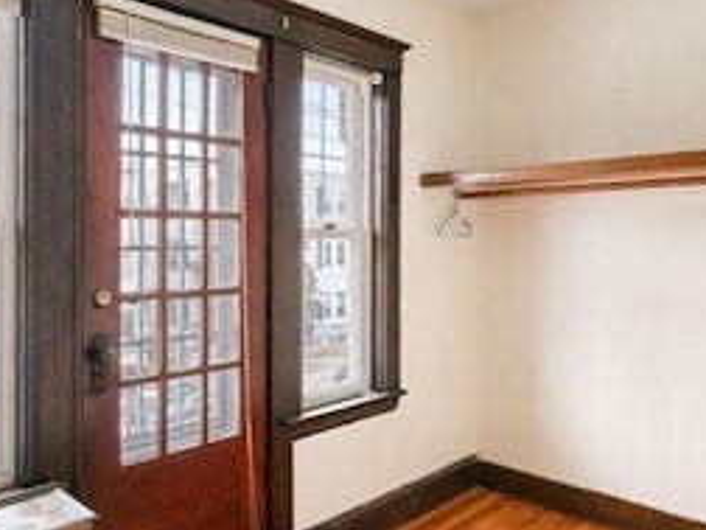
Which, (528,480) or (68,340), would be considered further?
(528,480)

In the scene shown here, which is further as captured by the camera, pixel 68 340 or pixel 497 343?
pixel 497 343

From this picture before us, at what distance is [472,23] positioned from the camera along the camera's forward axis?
3.68 meters

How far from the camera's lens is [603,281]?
3.30m

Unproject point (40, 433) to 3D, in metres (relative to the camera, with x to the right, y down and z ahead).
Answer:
(-0.94, 0.50, 1.78)

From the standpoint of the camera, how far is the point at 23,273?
1754mm

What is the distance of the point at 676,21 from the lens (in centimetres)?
310

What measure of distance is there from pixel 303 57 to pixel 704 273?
2.00m

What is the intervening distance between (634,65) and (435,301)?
4.83 feet

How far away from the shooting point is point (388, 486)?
311 centimetres

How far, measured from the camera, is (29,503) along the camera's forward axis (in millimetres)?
1662

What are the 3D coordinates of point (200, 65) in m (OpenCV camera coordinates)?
(-0.58, -0.73, 2.26)

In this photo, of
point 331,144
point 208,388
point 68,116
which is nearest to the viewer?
point 68,116

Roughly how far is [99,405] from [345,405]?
1.21 metres

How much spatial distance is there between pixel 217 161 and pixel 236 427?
103cm

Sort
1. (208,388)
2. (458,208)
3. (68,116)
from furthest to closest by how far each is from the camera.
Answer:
1. (458,208)
2. (208,388)
3. (68,116)

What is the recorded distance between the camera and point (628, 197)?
126 inches

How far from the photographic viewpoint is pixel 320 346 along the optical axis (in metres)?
2.91

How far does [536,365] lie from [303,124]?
71.6 inches

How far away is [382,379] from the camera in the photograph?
122 inches

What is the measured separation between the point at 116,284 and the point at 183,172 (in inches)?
19.0

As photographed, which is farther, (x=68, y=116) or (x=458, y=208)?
(x=458, y=208)

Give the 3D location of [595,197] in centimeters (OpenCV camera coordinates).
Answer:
(115, -33, 330)
